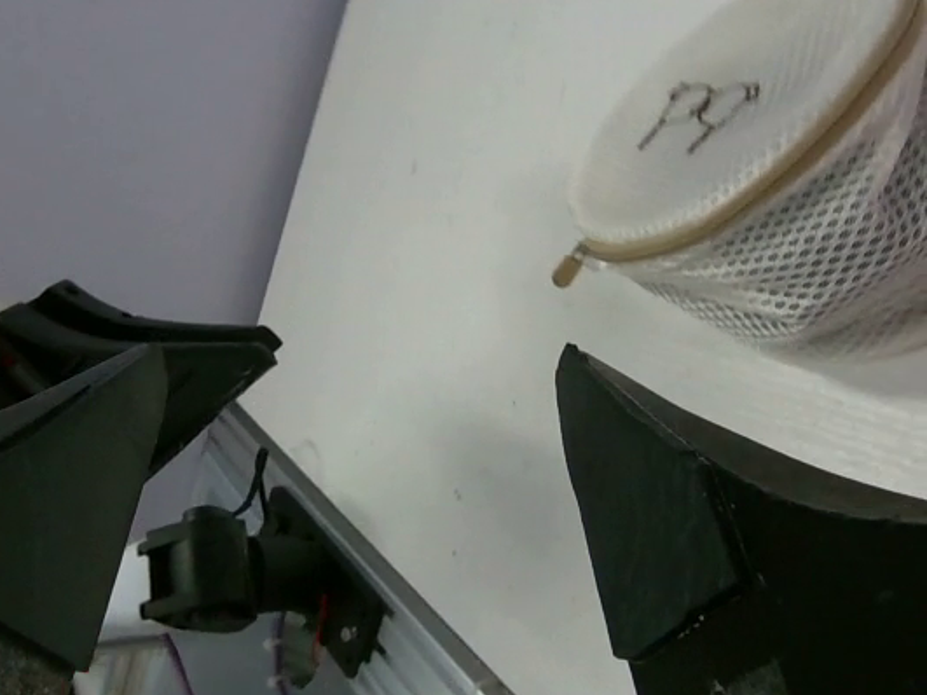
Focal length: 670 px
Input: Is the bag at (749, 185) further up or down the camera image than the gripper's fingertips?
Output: up
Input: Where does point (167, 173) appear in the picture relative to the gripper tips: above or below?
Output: above
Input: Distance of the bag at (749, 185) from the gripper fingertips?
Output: about 16.2 cm
